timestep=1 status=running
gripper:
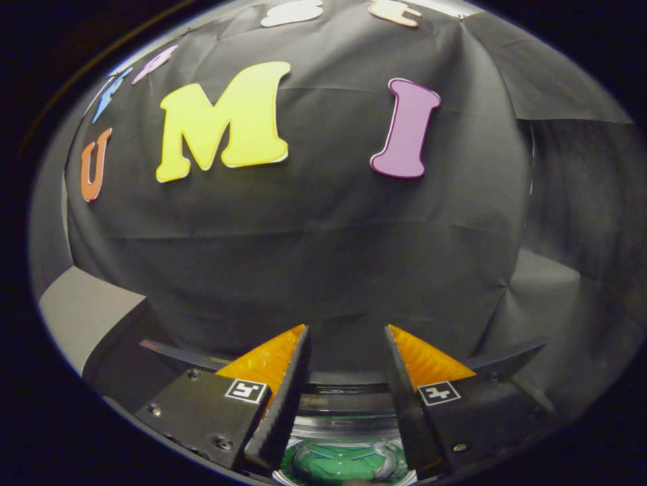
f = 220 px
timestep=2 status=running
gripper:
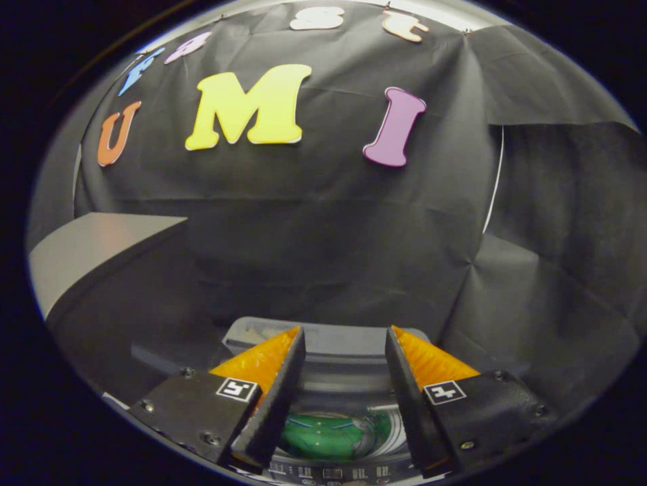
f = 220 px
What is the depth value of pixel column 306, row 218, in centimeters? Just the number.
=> 67.1
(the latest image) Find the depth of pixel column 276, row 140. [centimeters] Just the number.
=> 52.5
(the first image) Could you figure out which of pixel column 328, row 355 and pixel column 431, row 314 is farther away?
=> pixel column 328, row 355
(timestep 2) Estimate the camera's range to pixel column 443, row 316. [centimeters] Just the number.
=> 65.1
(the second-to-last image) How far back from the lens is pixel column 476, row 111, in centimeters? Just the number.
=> 34.1
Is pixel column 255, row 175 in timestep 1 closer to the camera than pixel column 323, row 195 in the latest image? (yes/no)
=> yes
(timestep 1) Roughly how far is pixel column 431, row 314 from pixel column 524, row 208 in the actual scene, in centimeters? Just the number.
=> 48.3
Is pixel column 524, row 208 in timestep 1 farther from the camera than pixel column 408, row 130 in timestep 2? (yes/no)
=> no
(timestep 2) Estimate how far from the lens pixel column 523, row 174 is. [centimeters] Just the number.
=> 38.7
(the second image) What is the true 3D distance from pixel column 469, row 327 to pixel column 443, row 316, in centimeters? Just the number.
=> 11.8
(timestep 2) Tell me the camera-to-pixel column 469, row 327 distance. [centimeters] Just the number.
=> 54.4
